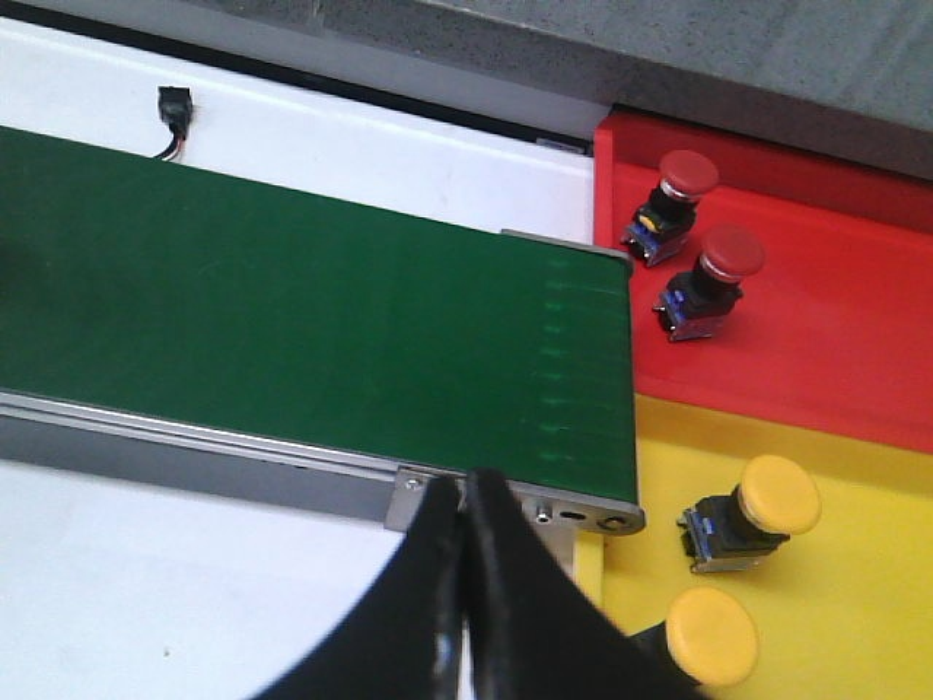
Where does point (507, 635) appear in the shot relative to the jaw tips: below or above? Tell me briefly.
Point (507, 635) appears below the jaw tips in the shot.

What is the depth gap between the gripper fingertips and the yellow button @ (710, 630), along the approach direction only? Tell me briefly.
Approximately 13.0 cm.

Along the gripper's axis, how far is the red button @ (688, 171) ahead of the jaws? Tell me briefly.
Something like 36.0 cm.

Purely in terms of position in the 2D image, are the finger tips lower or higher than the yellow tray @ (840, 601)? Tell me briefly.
The finger tips are higher in the 2D image.

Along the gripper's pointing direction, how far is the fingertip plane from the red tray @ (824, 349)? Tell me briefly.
It's 35.3 cm.

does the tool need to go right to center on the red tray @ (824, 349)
Yes

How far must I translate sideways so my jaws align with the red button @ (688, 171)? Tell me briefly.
Close to 13.6 cm right.

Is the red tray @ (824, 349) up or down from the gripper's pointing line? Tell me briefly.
The gripper should go down.

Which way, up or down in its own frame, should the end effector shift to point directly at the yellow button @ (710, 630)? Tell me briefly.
Go down.

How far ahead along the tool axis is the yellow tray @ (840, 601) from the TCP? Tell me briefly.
Looks like 21.1 cm.

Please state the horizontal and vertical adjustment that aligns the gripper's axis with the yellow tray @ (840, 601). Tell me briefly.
Go 19.5 cm right and 19.5 cm down.

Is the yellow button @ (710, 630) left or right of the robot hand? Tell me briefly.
Right, that's it.

